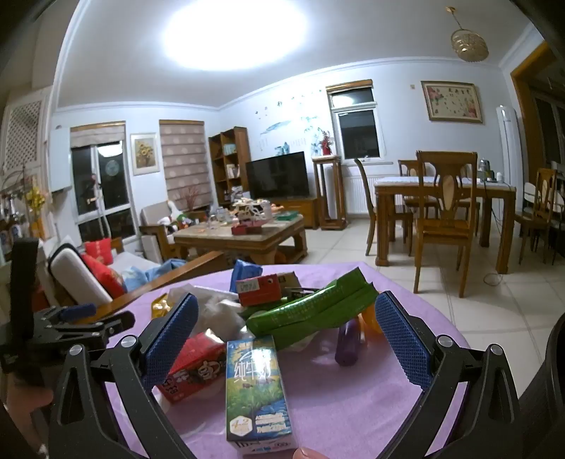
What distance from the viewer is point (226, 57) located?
235.0 cm

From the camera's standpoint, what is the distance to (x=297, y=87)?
3325 mm

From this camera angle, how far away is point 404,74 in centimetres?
237.5

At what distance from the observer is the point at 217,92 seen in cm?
346.9

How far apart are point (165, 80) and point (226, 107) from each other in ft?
6.156

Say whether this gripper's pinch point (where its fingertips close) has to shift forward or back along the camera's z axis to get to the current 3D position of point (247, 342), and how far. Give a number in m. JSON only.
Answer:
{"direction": "forward", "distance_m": 0.070}

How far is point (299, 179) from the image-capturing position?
350.3 cm

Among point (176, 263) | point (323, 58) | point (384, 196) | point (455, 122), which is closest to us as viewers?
point (176, 263)

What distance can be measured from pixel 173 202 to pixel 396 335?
4.114 metres

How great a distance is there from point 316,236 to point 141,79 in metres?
3.703

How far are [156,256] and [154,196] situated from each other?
1196 millimetres

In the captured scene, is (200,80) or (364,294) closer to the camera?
(364,294)

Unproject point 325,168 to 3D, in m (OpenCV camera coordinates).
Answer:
(0.677, -1.112, 3.414)

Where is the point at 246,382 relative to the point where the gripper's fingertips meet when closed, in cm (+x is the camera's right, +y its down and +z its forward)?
(-3.2, 8.0, 1.7)

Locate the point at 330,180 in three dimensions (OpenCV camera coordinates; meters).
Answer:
(0.751, -0.920, 3.436)

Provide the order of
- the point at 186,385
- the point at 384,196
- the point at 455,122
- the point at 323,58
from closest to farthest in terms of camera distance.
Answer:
the point at 186,385 → the point at 384,196 → the point at 455,122 → the point at 323,58

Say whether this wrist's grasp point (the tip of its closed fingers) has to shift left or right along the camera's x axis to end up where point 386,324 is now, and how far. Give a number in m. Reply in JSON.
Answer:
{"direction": "right", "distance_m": 0.048}

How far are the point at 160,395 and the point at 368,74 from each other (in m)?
4.113

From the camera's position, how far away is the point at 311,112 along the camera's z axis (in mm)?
3389

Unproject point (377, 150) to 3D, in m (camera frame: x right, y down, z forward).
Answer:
(1.526, -1.425, 3.162)

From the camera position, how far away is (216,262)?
110.3 centimetres

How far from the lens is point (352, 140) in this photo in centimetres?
332.0

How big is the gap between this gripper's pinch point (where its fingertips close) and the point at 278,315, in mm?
88

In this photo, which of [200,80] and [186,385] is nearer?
[186,385]

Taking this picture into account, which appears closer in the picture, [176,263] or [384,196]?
[176,263]

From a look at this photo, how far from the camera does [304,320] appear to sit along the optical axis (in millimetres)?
204

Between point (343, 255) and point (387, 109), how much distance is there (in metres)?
2.493
